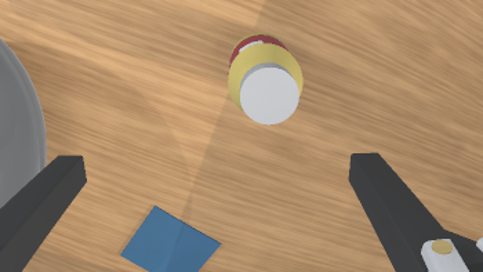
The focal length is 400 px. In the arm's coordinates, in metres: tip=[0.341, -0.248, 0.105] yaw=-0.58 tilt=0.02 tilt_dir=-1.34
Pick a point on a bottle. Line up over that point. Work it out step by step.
Bottle: pixel (265, 79)
Spot straight below the gripper: (227, 66)
Offset right in the picture ~ 0.022 m
Offset up in the picture ~ 0.012 m (as if seen from straight overhead; perspective puts the point's pixel below the landing spot)
Picture right, in the arm's axes = (cos(yaw), sin(yaw)) = (cos(-0.58), sin(-0.58)) = (0.836, -0.548)
Picture up, in the arm's axes = (-sin(yaw), cos(yaw)) = (0.548, 0.836)
Move = offset right * picture right + offset up * picture up = 0.022 * (0.836, -0.548) + 0.012 * (0.548, 0.836) = (0.025, -0.002) m
New position = tip + move = (0.341, -0.248) + (0.025, -0.002) = (0.366, -0.250) m
Distance to move = sqrt(0.025**2 + (-0.002)**2) = 0.025 m
Already lined up (within 0.02 m)? 0.025 >= 0.02, so no
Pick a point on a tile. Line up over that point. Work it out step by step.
Tile: pixel (170, 247)
Spot straight below the gripper: (227, 66)
Offset right in the picture ~ -0.054 m
Offset up in the picture ~ -0.160 m
Picture right, in the arm's axes = (cos(yaw), sin(yaw)) = (cos(-0.58), sin(-0.58)) = (0.836, -0.548)
Picture up, in the arm's axes = (-sin(yaw), cos(yaw)) = (0.548, 0.836)
Move = offset right * picture right + offset up * picture up = -0.054 * (0.836, -0.548) + (-0.160) * (0.548, 0.836) = (-0.133, -0.104) m
New position = tip + move = (0.341, -0.248) + (-0.133, -0.104) = (0.208, -0.352) m
Distance to move = sqrt((-0.133)**2 + (-0.104)**2) = 0.169 m
Already lined up (within 0.02 m)? 0.169 >= 0.02, so no
